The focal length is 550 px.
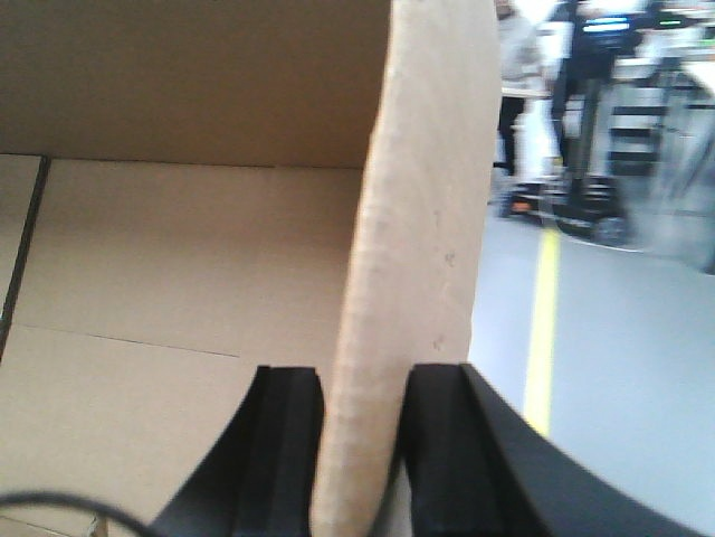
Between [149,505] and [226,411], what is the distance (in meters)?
0.070

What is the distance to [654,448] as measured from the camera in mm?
1459

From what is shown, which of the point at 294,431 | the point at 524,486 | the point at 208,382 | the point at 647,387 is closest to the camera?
the point at 524,486

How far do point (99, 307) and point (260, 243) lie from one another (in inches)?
4.79

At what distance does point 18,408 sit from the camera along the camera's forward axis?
38.5 centimetres

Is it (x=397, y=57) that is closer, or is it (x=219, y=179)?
(x=397, y=57)

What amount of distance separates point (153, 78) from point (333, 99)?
0.293 feet

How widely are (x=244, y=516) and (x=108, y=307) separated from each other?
1.136 ft

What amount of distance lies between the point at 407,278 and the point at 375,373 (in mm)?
25

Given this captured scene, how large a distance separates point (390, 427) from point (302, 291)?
260mm

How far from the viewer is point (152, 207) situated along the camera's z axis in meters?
0.393

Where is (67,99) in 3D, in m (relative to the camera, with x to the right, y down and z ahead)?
(-0.157, -0.082, 0.309)

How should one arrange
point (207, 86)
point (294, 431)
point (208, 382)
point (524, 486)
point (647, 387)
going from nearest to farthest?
point (524, 486) < point (294, 431) < point (207, 86) < point (208, 382) < point (647, 387)

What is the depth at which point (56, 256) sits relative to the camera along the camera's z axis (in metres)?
0.408

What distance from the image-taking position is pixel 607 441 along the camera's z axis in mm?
1484

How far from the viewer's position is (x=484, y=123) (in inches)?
7.28

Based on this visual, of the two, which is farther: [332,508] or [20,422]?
[20,422]

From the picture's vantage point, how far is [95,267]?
1.298ft

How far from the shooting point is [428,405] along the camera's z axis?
0.093 meters

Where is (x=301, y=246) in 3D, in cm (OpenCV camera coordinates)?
(-3.5, -0.1, 35.7)

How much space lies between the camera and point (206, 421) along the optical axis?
13.47 inches

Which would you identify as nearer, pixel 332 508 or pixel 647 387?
pixel 332 508

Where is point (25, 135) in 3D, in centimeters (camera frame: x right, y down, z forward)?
(-22.2, -7.6, 38.2)
